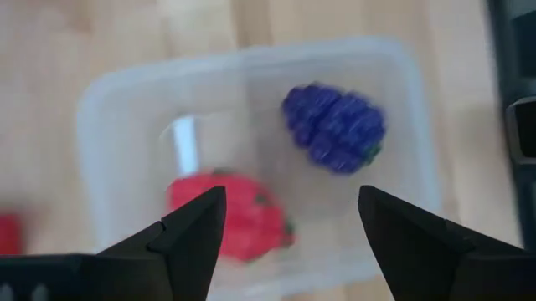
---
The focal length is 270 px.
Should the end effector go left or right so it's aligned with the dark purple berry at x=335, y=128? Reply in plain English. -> Should be right.
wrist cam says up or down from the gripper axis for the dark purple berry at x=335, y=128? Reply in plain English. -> Nudge it up.
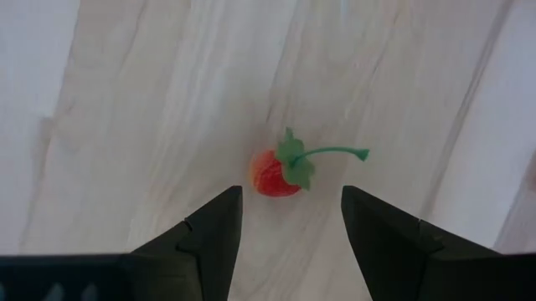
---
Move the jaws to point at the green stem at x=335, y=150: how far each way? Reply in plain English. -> 2.2 centimeters to the right and 1.1 centimeters up should do it.
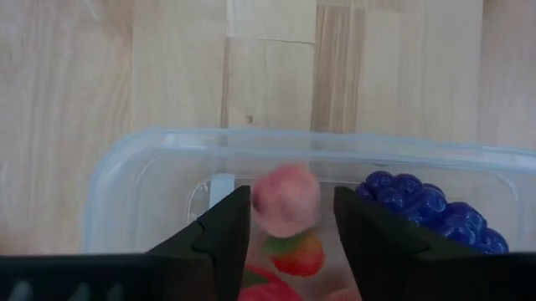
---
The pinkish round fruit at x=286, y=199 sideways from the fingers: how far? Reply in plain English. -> It comes to 0.4 centimeters to the left.
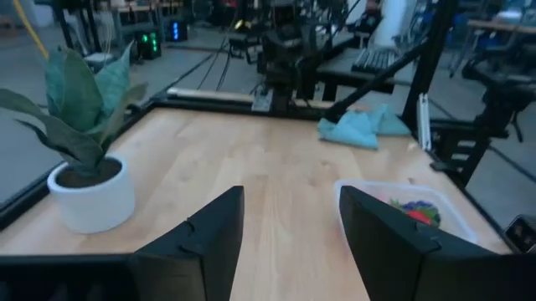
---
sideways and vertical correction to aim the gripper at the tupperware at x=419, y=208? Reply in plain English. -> The offset is 19.7 centimeters to the right and 14.7 centimeters down.
